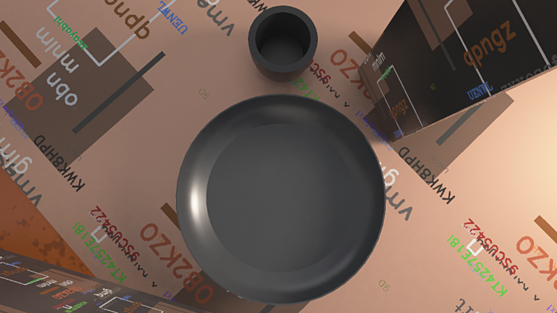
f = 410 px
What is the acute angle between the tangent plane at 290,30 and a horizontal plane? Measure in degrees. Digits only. 82
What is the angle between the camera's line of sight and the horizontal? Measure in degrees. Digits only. 84
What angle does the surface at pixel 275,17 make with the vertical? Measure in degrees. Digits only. 2
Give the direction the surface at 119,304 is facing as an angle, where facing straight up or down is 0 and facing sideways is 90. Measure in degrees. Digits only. 90
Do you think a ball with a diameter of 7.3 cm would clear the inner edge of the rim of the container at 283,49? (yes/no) no
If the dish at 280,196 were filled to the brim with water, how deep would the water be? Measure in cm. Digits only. 2.1
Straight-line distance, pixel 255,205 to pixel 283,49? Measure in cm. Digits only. 12.1
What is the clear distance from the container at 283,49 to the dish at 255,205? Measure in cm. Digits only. 1.2
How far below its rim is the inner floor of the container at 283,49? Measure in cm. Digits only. 3.3
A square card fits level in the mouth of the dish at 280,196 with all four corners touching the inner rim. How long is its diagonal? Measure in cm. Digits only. 14.1
